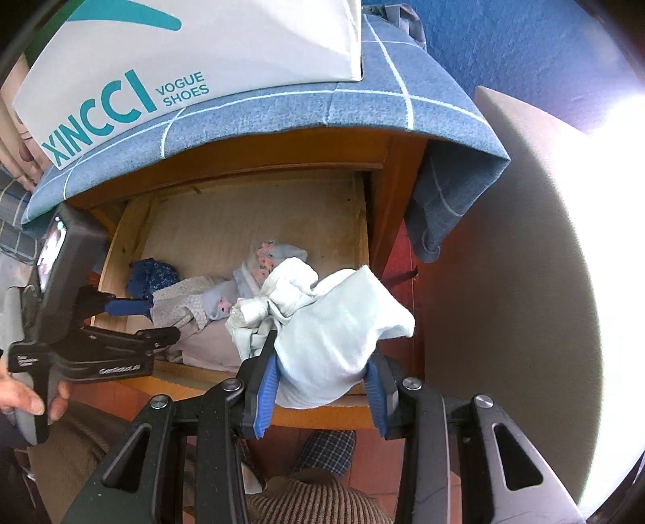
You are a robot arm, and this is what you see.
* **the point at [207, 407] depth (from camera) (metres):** 0.062
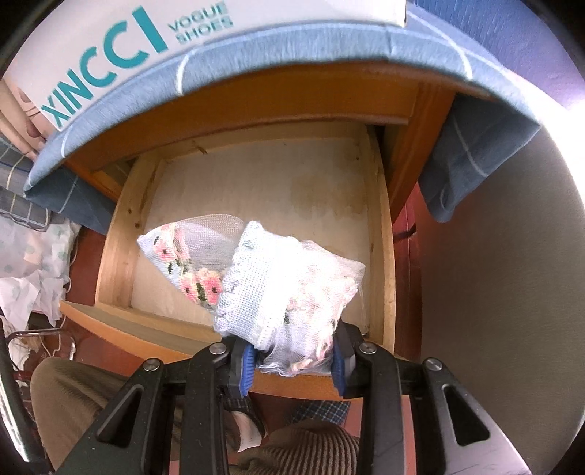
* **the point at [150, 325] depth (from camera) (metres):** 0.199
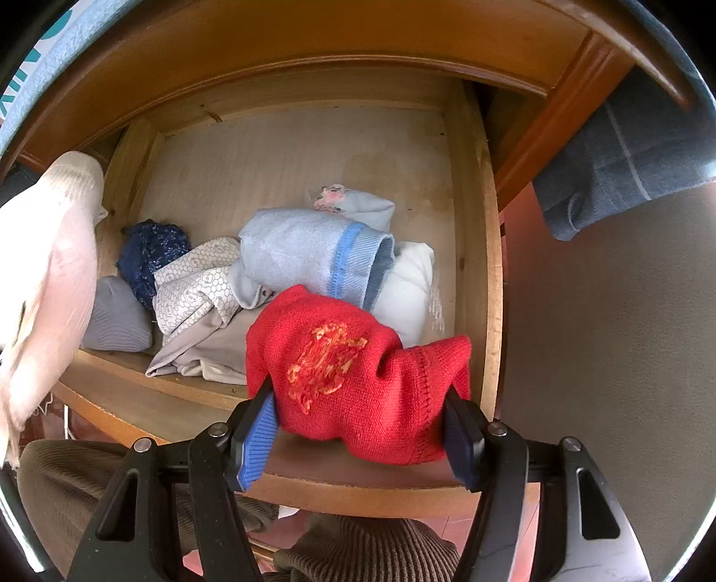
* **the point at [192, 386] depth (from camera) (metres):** 0.165
